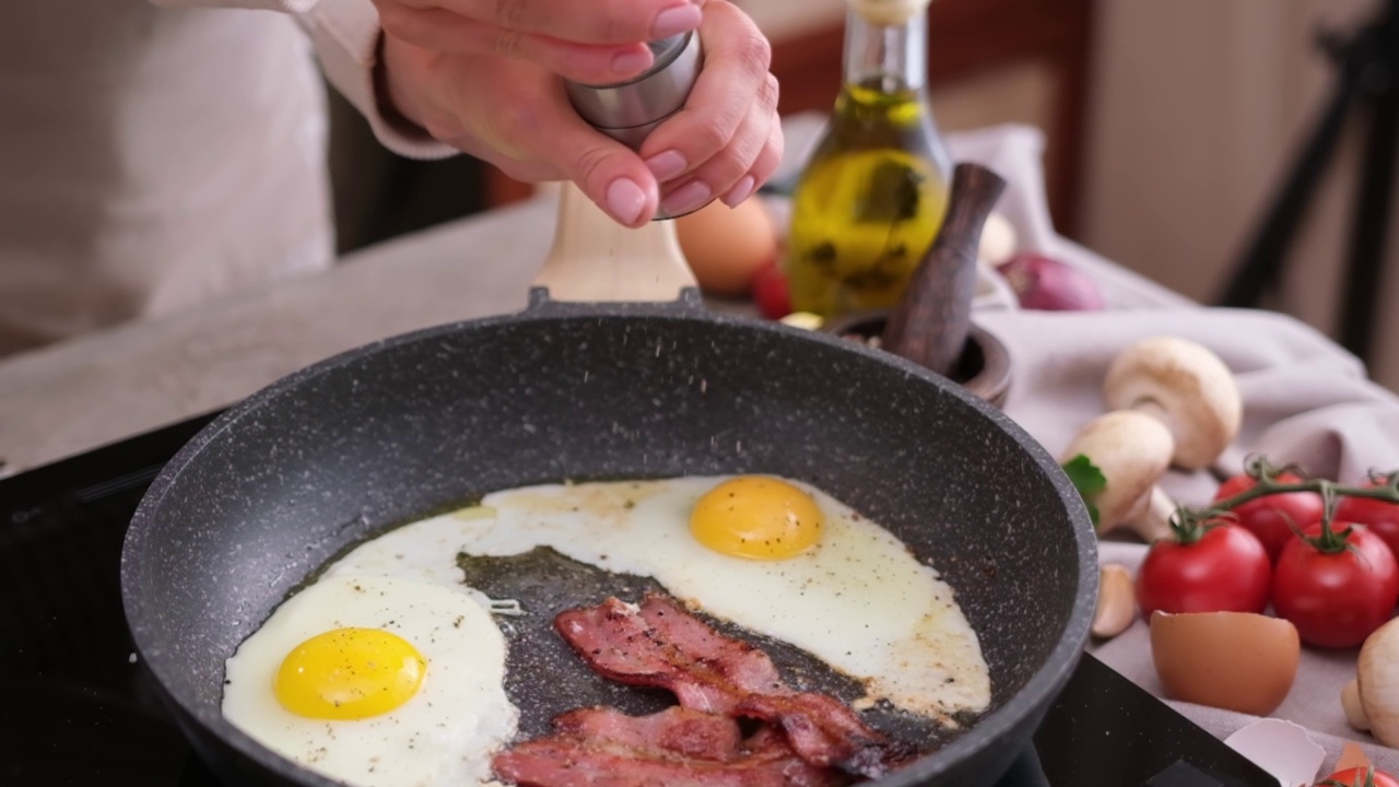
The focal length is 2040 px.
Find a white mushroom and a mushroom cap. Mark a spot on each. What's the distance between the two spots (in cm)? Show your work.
White mushroom: at (1128, 471), depth ≈ 68.9 cm
Mushroom cap: at (1179, 395), depth ≈ 72.5 cm
Difference across the image ≈ 3.7 cm
Depth difference = 72.5 - 68.9 = 3.6 cm
Straight-line distance = √(difference across the image² + depth difference²) = √(3.7² + 3.6²) = 5.2 cm
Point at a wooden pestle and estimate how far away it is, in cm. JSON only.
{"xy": [944, 278], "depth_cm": 70.5}
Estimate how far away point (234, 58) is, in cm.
88.2
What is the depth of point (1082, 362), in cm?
77.5
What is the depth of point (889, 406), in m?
0.692
